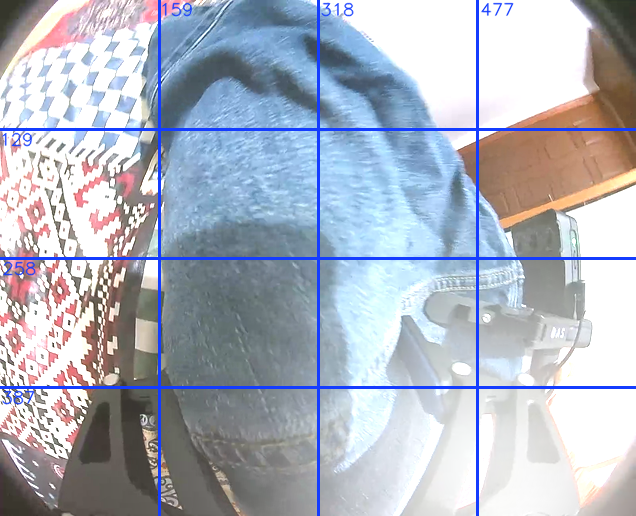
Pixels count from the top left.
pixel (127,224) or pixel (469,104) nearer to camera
The closer one is pixel (127,224).
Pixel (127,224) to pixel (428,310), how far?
About 15.6 cm, straight-line.
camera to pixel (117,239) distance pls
Its depth is about 8.0 cm.
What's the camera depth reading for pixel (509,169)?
It's 143.2 cm away.
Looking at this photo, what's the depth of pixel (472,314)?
The camera is 10.3 cm from pixel (472,314).
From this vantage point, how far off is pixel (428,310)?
It's about 12.0 cm away.
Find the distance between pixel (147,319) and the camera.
Roughly 8.3 cm.
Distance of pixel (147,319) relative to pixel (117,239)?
They're about 3.8 cm apart.
